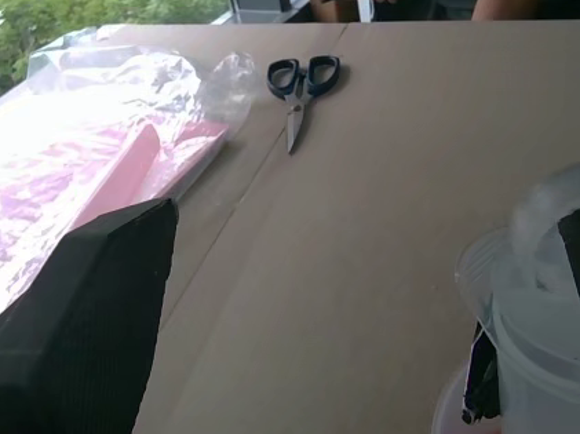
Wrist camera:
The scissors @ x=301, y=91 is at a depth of 53 cm.
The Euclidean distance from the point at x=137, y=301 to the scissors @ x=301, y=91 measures 47 cm.
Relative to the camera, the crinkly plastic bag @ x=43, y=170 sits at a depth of 48 cm.
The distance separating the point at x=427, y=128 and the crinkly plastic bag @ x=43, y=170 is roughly 32 cm.
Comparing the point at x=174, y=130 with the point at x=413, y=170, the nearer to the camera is the point at x=413, y=170.
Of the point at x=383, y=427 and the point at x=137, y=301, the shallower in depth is the point at x=137, y=301.
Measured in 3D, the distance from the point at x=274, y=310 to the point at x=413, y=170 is 16 cm.
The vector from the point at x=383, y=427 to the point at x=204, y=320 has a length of 12 cm.
